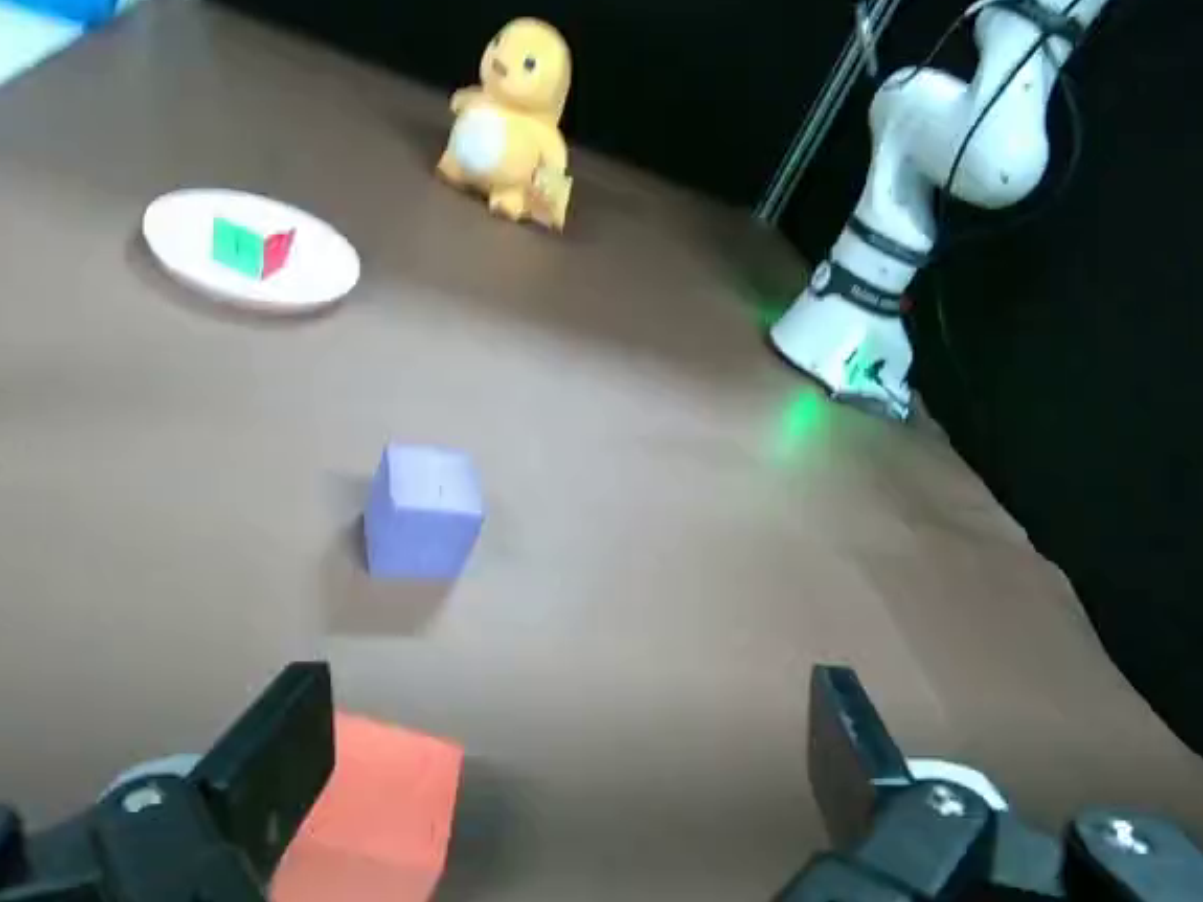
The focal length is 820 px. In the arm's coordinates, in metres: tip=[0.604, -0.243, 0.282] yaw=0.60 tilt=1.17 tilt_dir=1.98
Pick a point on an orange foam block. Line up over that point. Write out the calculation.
Orange foam block: pixel (371, 842)
Spot straight below the gripper: below the image
Gap right in the image ~ -0.008 m
Gap up in the image ~ 0.078 m
Image right, in the arm's axes = (cos(yaw), sin(yaw)) = (cos(0.60), sin(0.60)) = (0.825, 0.565)
Image up, in the arm's axes = (-sin(yaw), cos(yaw)) = (-0.565, 0.825)
Move = gap right * image right + gap up * image up = -0.008 * (0.825, 0.565) + 0.078 * (-0.565, 0.825) = (-0.051, 0.060) m
Goal = tip + move = (0.604, -0.243) + (-0.051, 0.060) = (0.553, -0.183) m
Length of the move = sqrt((-0.051)**2 + 0.060**2) = 0.079 m
Lined up to begin with (within 0.02 m)? 0.079 >= 0.02, so no
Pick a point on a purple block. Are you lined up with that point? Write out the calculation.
Purple block: pixel (427, 507)
Spot straight below the gripper: below the image
Gap right in the image ~ -0.028 m
Gap up in the image ~ 0.285 m
Image right, in the arm's axes = (cos(yaw), sin(yaw)) = (cos(0.60), sin(0.60)) = (0.825, 0.565)
Image up, in the arm's axes = (-sin(yaw), cos(yaw)) = (-0.565, 0.825)
Move = gap right * image right + gap up * image up = -0.028 * (0.825, 0.565) + 0.285 * (-0.565, 0.825) = (-0.184, 0.219) m
Goal = tip + move = (0.604, -0.243) + (-0.184, 0.219) = (0.420, -0.024) m
Length of the move = sqrt((-0.184)**2 + 0.219**2) = 0.286 m
Lined up (within 0.02 m)? 0.286 >= 0.02, so no
